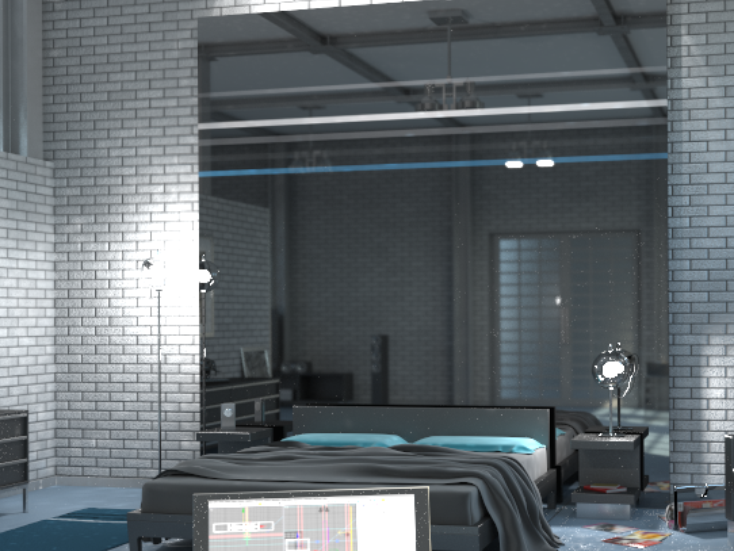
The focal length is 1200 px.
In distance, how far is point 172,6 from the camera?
9231mm

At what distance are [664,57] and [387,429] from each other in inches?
123

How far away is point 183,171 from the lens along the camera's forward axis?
361 inches

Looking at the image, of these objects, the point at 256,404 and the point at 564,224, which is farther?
the point at 256,404

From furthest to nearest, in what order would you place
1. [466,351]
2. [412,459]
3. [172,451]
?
[172,451], [466,351], [412,459]

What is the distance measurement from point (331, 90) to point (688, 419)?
3398 mm

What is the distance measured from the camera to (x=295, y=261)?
342 inches

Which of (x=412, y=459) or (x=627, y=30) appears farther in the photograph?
(x=627, y=30)

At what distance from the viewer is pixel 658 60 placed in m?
7.91

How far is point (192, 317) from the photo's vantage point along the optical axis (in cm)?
910

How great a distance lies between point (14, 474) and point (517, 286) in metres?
3.57

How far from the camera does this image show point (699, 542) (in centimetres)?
665

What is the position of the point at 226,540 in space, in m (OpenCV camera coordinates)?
(-0.22, 0.42, 1.91)

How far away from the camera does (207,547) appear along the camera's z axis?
6.24 ft

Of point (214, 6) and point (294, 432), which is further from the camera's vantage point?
point (214, 6)

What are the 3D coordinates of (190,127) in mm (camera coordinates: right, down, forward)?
(-1318, -1103, 9152)

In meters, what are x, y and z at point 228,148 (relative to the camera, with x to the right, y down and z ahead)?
(-1.01, -0.93, 8.89)

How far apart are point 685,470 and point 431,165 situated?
2.72m

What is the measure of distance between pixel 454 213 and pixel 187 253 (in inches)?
83.6

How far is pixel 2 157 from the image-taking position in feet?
29.2

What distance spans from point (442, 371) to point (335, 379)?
2.60 feet

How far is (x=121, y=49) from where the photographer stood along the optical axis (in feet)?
30.7

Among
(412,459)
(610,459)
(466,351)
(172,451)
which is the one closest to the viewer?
(412,459)
